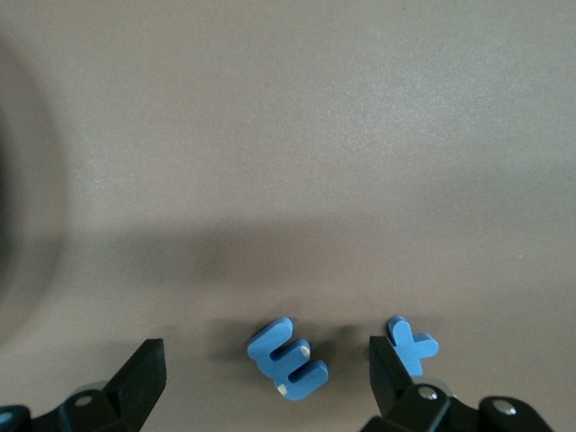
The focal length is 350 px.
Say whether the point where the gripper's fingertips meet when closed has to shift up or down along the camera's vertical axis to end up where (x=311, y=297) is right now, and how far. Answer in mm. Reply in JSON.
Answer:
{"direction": "up", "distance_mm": 22}

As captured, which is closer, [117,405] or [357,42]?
[117,405]

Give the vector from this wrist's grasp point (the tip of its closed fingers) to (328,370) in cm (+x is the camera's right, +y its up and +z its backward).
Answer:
(2.9, -1.5, -0.6)

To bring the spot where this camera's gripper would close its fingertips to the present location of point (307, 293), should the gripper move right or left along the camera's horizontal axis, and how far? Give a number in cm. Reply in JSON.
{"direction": "right", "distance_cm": 1.9}

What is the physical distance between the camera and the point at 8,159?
16.4cm

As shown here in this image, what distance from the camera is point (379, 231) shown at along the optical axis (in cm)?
16.3

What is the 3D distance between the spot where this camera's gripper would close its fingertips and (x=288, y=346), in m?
0.011

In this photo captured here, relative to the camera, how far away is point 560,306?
163mm

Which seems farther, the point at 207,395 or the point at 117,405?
the point at 207,395

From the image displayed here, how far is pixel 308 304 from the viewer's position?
167mm

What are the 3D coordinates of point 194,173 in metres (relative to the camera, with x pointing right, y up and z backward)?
(-0.044, 0.021, -0.163)

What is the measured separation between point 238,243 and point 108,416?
0.086 meters

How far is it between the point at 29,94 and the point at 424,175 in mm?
187

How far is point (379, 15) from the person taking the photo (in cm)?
15.4

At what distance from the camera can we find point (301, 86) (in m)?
0.158

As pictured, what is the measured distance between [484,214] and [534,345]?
68 millimetres

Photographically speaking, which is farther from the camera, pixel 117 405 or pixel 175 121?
pixel 175 121

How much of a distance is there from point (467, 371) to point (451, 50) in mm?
150

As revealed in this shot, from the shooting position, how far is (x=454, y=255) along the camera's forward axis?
6.40 inches

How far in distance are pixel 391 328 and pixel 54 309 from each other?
0.538 ft

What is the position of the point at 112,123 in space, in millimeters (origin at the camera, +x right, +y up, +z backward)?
(-83, 44, -161)

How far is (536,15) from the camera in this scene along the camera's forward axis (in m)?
0.152

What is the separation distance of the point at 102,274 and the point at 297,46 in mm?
142

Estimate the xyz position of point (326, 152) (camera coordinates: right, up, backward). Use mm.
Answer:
(17, 30, -160)

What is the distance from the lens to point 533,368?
166 millimetres
